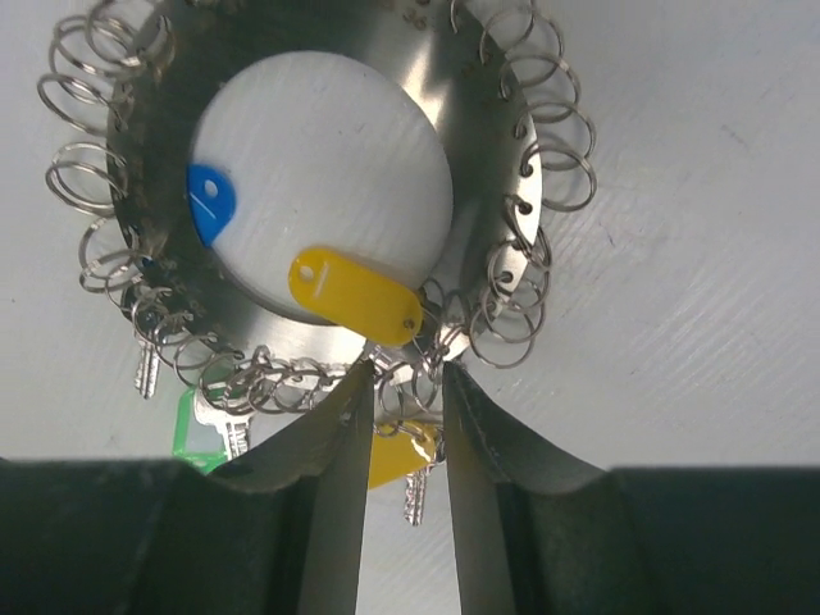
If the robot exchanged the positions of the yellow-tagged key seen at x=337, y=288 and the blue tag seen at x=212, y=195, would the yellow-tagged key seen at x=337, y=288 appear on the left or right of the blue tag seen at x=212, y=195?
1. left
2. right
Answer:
1
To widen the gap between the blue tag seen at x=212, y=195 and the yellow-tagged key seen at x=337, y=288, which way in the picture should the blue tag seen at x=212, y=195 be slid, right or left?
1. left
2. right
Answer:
1
